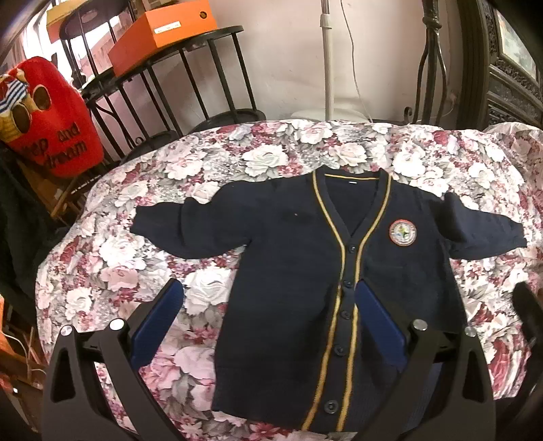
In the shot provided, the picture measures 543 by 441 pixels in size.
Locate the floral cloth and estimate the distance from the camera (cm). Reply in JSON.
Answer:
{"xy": [278, 156], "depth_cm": 45.0}

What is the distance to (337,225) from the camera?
0.34m

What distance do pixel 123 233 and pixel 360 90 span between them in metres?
0.96

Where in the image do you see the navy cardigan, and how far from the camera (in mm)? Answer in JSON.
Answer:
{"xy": [288, 271], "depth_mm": 297}

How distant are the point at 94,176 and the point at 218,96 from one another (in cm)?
69.3

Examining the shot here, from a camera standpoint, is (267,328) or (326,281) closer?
(267,328)

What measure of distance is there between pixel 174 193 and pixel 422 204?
1.661ft

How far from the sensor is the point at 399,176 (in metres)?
0.37

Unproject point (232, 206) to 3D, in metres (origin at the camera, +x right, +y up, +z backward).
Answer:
(-0.063, 0.030, -0.361)

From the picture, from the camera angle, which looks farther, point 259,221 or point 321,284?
point 259,221

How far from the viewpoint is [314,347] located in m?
0.20

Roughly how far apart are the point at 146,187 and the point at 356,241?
1.501 ft

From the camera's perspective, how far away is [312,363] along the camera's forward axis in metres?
0.18

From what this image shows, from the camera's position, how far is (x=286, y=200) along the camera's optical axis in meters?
0.37

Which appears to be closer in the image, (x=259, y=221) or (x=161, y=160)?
(x=259, y=221)

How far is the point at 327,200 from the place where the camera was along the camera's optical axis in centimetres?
36.7

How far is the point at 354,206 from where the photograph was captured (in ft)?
1.15

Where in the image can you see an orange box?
(163, 37)

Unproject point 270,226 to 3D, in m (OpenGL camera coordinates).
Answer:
(0.004, -0.006, -0.347)

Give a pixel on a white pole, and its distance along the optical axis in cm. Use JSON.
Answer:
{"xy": [328, 58], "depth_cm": 47.7}

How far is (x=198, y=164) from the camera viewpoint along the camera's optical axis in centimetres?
45.8
